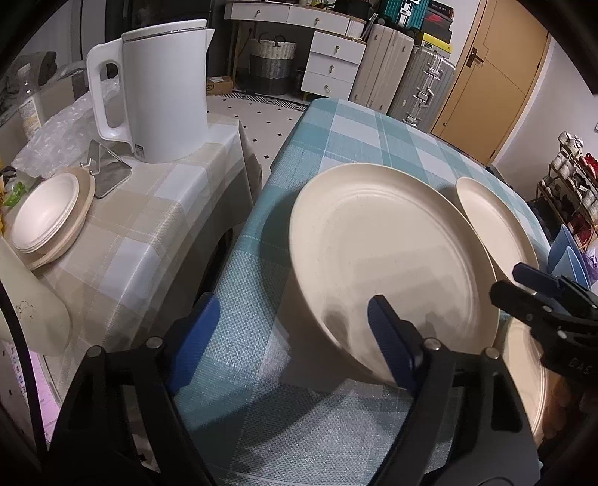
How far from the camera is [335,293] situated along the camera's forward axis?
0.490 feet

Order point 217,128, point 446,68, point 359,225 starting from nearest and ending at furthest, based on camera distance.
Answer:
point 359,225, point 217,128, point 446,68

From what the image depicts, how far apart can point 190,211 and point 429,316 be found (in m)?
0.351

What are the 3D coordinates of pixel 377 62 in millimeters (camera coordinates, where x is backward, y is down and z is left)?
(-1216, -1224, -603)

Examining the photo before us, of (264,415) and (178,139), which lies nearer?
(264,415)

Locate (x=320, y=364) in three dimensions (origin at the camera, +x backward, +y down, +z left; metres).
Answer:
(-0.125, 0.081, -0.017)

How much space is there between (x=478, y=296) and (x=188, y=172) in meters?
0.428

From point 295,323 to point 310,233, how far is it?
64 mm

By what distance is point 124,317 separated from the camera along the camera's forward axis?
205 mm

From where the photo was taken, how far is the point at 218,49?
51.98 inches

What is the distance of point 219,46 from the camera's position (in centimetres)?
130.3

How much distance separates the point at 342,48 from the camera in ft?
3.954

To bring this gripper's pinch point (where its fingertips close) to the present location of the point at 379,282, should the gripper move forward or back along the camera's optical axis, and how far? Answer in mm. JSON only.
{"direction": "forward", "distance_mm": 33}

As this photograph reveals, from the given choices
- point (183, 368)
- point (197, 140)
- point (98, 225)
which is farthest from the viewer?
point (197, 140)

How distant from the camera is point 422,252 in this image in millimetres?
187

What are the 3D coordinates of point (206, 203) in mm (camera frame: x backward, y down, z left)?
(-395, -55, 158)

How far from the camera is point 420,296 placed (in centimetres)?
16.2

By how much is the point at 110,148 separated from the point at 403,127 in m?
0.601

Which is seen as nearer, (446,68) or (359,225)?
(359,225)

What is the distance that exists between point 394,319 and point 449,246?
16.5 centimetres

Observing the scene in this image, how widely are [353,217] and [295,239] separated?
0.236ft

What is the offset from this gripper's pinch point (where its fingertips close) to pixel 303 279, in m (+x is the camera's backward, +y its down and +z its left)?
(-0.002, -0.008, -0.006)

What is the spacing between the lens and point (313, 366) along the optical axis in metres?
0.124

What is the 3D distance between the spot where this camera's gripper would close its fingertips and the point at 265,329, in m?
0.031

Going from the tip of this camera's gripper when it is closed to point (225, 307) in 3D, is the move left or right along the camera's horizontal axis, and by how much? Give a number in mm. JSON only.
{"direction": "left", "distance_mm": 43}

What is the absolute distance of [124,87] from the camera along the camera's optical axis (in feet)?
0.746

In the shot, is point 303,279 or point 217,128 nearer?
point 303,279
